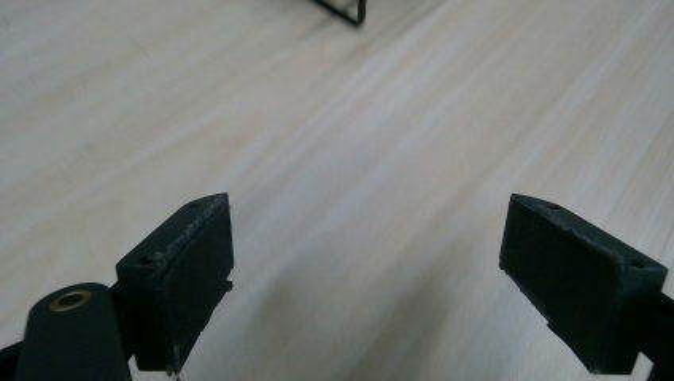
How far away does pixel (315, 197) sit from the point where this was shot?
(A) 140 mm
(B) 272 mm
(A)
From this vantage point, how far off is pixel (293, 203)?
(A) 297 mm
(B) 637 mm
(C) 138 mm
(C)
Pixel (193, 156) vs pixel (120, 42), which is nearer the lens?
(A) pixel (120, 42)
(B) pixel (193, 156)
(B)
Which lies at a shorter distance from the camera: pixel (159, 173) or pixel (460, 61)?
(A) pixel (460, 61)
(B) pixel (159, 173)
(B)
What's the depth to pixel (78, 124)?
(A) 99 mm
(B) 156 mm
(B)
